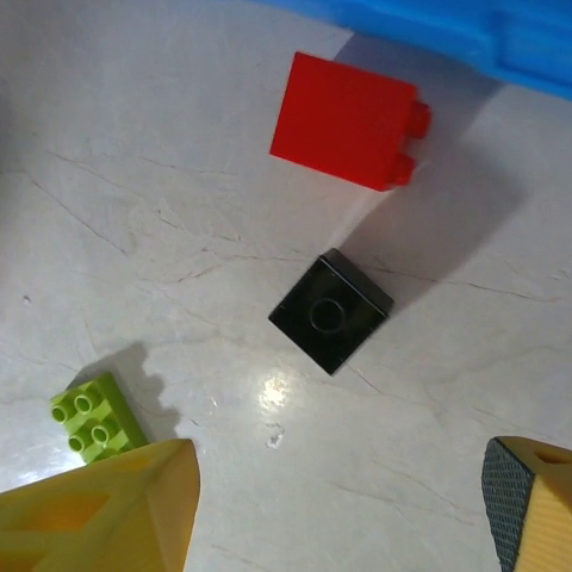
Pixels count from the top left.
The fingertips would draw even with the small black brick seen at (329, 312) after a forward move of 7.6 cm.
